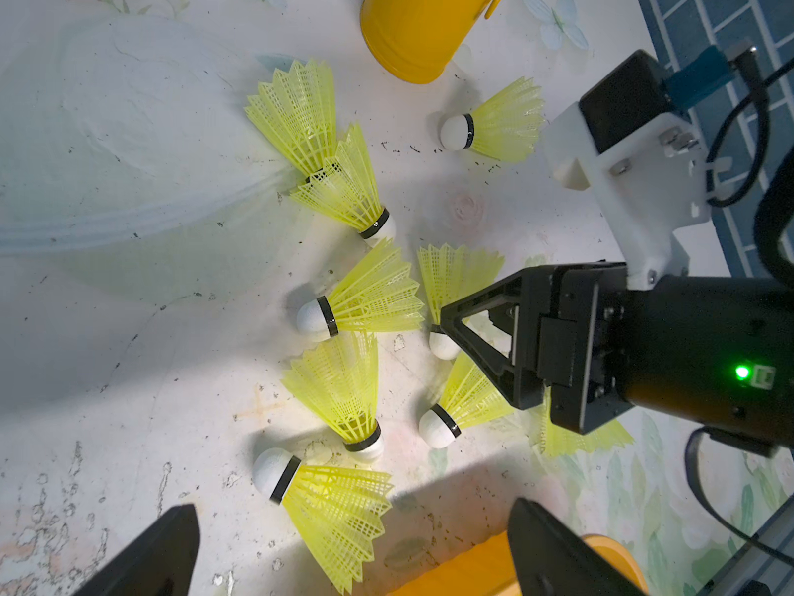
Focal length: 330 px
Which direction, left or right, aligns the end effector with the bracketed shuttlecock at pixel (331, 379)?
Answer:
left
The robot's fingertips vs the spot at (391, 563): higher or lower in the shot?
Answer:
higher
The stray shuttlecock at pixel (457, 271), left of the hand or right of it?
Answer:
right
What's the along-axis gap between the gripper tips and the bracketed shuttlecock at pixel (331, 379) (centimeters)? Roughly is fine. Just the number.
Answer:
9
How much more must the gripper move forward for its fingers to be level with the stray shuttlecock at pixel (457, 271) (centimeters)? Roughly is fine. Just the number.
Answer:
17
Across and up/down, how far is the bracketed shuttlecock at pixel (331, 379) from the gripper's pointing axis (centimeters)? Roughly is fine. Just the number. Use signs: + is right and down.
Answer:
-1, 3
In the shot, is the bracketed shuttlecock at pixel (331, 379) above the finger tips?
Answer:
yes
